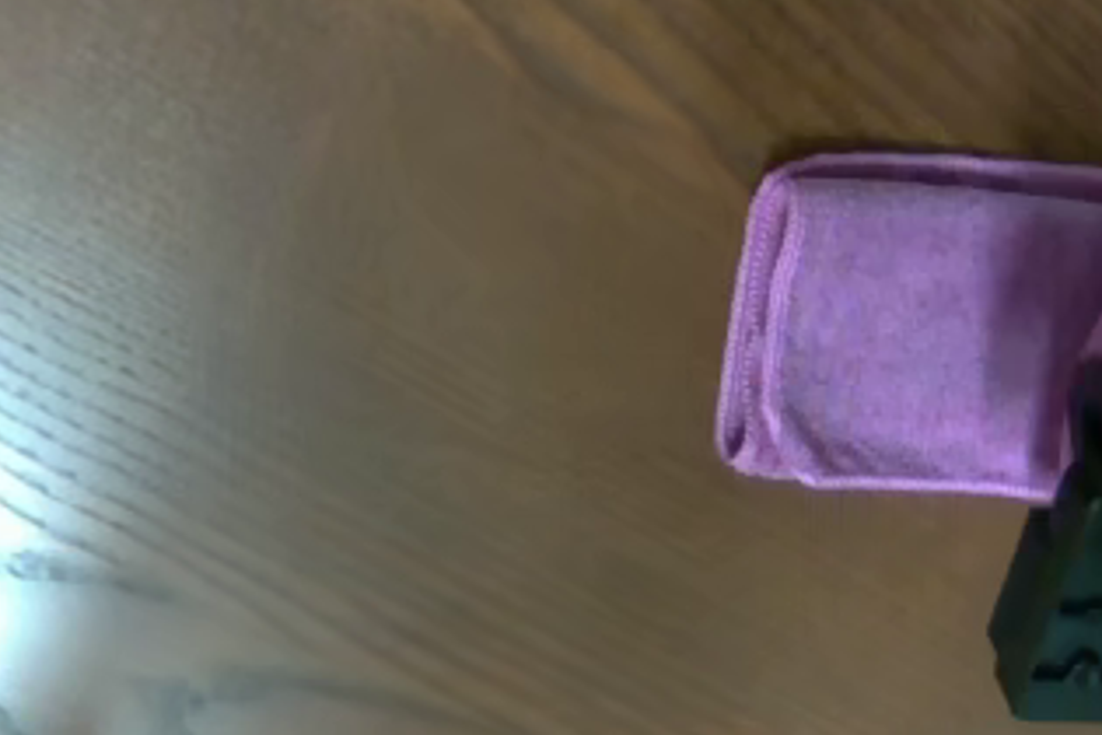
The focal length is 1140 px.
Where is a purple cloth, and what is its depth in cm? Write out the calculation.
Pixel: (949, 274)
Edges: (998, 494), (1016, 162)
Size in the image = sqrt((1016 - 998)^2 + (494 - 162)^2) = 332 px
Actual size ≈ 10.8 cm
Distance from the camera = focal length * actual size / size in the image = 1140 * 10.8 / 332 = 37.1 cm
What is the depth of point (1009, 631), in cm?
25.6
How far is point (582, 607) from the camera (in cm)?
36.7
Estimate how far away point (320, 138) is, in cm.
31.3
